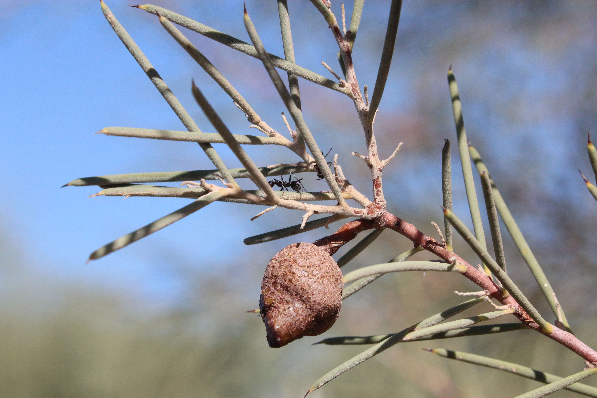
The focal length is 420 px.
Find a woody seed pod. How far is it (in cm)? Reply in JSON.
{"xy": [299, 293], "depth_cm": 10.1}
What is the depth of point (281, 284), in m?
0.104
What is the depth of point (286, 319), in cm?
10.0
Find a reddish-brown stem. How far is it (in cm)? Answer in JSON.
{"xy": [344, 235], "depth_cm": 11.4}
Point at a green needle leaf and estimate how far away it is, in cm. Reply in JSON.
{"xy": [178, 176], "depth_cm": 9.7}
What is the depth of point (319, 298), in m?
0.101
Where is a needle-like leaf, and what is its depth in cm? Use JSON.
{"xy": [200, 193], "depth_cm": 9.7}
